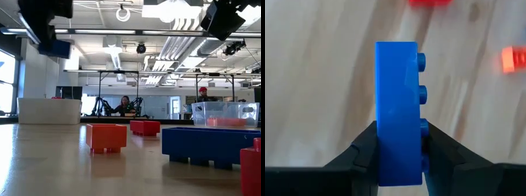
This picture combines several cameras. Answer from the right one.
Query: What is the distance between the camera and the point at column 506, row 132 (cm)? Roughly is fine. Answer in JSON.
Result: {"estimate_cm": 32}
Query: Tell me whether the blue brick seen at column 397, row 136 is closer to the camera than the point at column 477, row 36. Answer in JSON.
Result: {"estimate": true}
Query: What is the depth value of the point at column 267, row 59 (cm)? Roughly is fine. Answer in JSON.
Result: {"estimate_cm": 25}
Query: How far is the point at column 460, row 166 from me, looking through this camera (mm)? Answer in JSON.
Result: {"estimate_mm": 62}
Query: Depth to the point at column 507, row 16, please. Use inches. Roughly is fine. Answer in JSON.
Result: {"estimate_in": 13}
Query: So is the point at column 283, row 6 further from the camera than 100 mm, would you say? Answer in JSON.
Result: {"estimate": true}
